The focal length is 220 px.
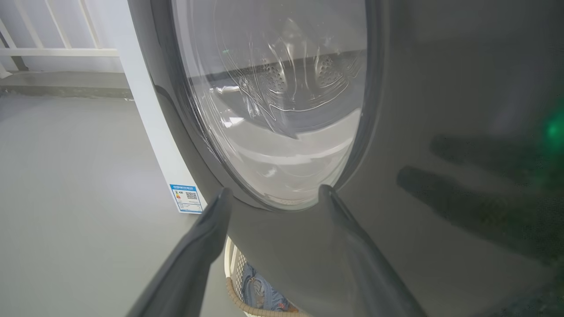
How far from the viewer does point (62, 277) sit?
1.544 ft

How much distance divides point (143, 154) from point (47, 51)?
0.881 m

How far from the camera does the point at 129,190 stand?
69.0 cm

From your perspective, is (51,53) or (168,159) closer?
(168,159)

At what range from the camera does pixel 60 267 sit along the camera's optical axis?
1.596ft

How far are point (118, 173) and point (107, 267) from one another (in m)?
0.355

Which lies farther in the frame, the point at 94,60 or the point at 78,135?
the point at 94,60

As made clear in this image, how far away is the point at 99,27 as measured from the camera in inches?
38.31

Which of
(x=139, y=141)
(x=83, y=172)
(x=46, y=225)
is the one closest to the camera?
(x=46, y=225)

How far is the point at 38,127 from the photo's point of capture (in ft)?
3.145

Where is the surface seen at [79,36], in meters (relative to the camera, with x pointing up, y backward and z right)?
(0.558, -1.009, -0.969)

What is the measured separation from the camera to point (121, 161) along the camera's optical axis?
80.0 cm

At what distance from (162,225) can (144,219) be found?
0.198 ft

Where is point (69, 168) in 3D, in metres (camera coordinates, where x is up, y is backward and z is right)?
(-0.062, -0.751, -0.750)

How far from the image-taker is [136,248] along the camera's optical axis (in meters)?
0.539

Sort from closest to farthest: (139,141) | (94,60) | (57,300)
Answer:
(57,300) → (139,141) → (94,60)

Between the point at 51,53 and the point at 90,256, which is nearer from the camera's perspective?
the point at 90,256

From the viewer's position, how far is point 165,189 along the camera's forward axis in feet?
2.296

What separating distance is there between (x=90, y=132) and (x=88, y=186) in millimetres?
383

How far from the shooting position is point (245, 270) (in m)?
0.463

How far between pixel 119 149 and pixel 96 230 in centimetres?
38.7

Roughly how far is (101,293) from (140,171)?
0.406 meters

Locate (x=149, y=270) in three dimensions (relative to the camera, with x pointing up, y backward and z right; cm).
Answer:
(-27.7, -49.7, -30.3)
